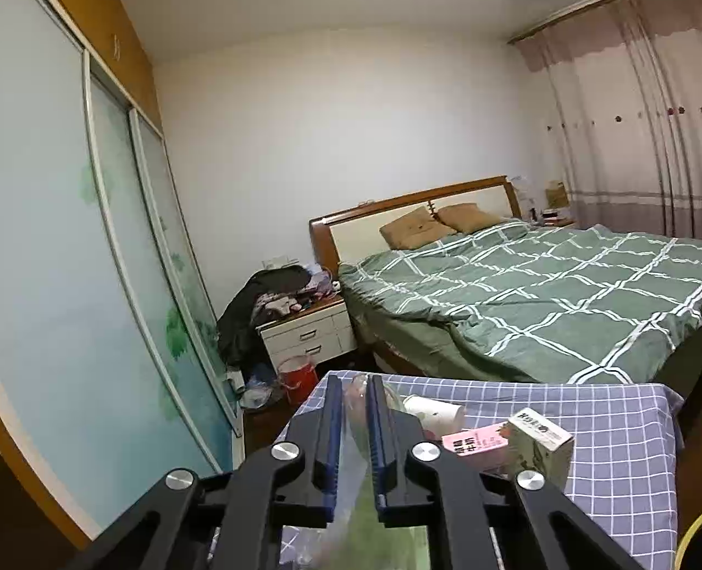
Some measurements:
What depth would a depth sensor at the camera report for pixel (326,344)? About 7.3 feet.
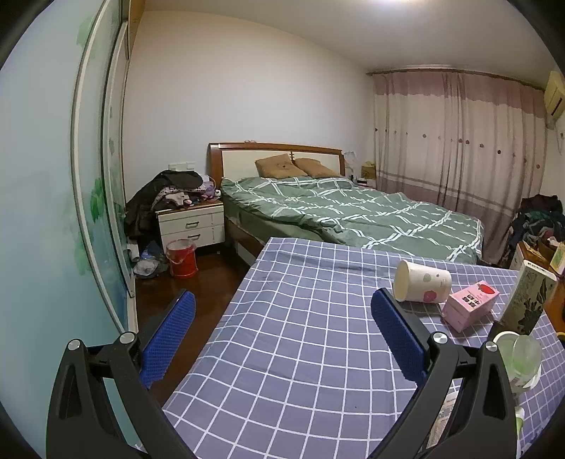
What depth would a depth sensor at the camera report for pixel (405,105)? About 8.1 feet.
